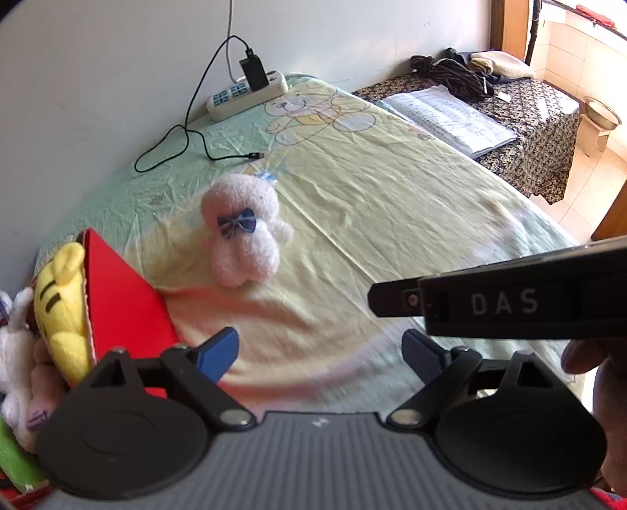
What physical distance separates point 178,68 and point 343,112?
1.194 feet

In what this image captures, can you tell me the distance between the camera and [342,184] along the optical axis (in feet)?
1.12

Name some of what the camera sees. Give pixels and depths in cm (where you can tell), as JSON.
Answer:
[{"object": "red box", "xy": [122, 302], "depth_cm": 19.2}, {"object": "yellow plush", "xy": [63, 310]}, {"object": "yellow-green sheet", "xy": [392, 219], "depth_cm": 29.8}, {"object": "pink plush bunny", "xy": [243, 231], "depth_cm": 26.9}]

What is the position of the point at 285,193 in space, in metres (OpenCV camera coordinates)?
(-0.046, -0.083, 0.353)

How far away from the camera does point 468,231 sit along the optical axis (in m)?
0.27

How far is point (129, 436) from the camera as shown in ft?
0.14

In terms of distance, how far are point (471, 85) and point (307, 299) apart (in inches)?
29.33

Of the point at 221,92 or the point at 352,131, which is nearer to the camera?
the point at 352,131

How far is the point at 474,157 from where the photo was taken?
1.646 feet

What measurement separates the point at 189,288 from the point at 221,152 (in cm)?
26.0

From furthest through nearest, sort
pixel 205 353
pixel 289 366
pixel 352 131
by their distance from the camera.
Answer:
pixel 352 131 > pixel 289 366 > pixel 205 353

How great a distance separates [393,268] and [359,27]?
0.70 metres

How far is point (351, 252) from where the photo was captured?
0.938ft

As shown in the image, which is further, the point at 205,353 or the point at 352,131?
the point at 352,131

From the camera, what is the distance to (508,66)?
27.37 inches

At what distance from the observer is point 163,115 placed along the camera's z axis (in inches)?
19.69

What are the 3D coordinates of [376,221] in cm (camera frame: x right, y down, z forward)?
(5.6, -4.0, 30.1)

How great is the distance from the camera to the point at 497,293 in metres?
0.06
